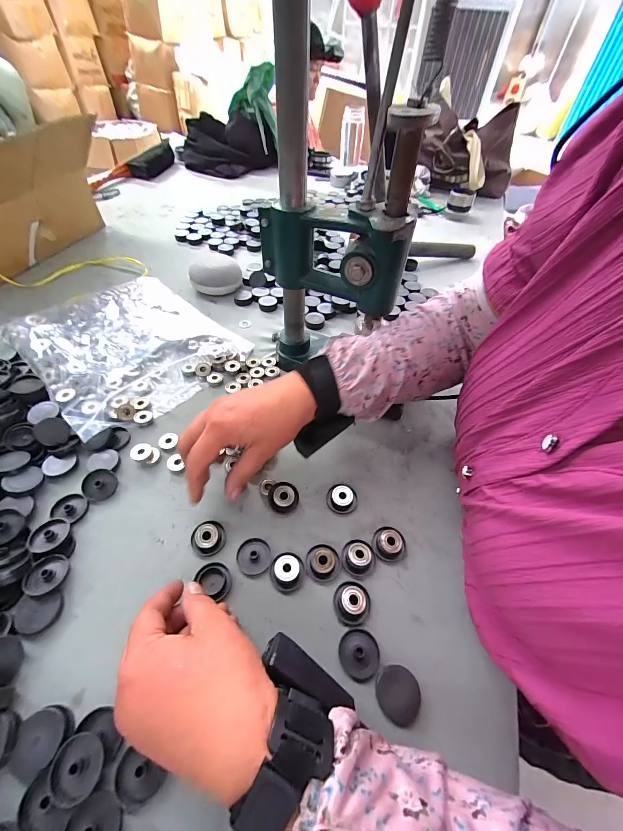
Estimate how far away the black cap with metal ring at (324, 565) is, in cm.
30.7
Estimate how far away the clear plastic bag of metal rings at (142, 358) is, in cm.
47.6
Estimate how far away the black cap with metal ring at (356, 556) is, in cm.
31.1
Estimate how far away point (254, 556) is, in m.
0.309
